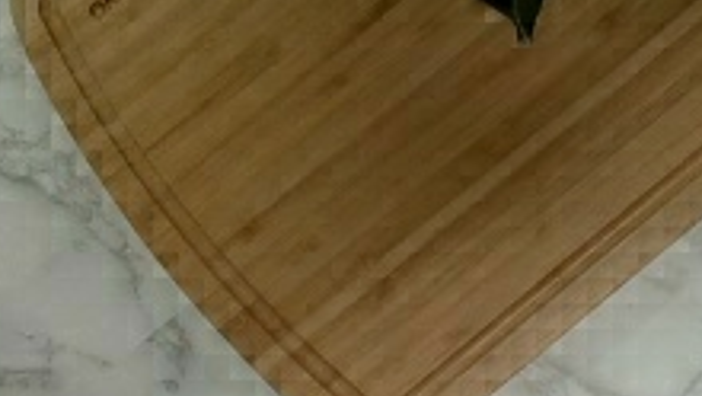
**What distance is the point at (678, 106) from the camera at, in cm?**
Measured from the camera, the point at (678, 106) is 43.0 cm away.

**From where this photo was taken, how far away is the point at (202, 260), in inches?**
Seen from the camera, the point at (202, 260) lies at a depth of 18.2 in.

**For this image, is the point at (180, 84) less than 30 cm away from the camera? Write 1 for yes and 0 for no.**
0

